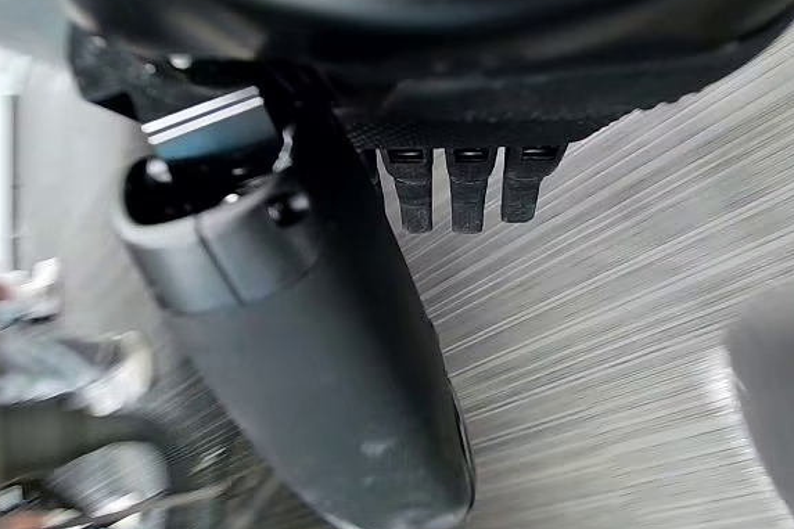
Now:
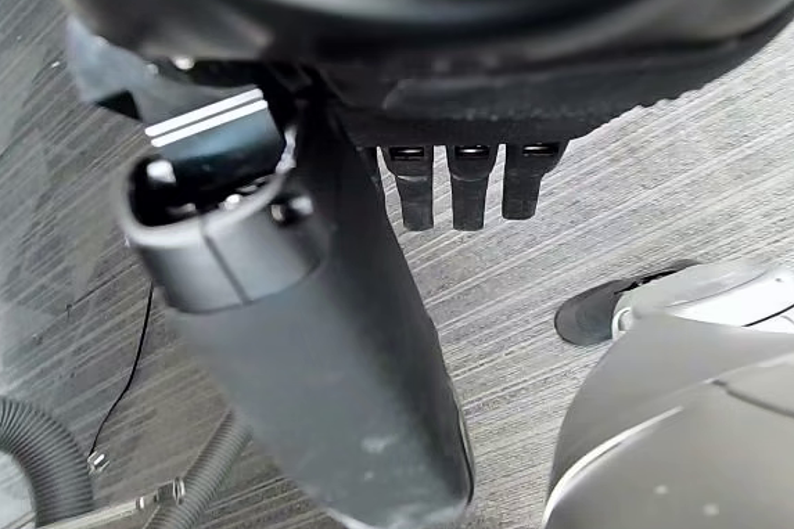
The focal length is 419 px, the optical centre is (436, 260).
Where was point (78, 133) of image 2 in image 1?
hidden
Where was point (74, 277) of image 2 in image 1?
hidden
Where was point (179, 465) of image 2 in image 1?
hidden
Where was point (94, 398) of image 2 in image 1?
hidden
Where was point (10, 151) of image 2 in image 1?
hidden
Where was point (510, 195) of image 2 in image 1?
on the gripper
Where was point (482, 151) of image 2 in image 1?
on the gripper
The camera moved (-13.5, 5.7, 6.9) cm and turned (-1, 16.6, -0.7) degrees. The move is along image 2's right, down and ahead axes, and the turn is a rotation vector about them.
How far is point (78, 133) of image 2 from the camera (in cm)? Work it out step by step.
In image 1: hidden, so can't triangulate
Depth by eye ~ 95.3 cm
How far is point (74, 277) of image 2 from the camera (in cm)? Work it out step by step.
In image 1: hidden, so can't triangulate
Depth by eye ~ 90.4 cm
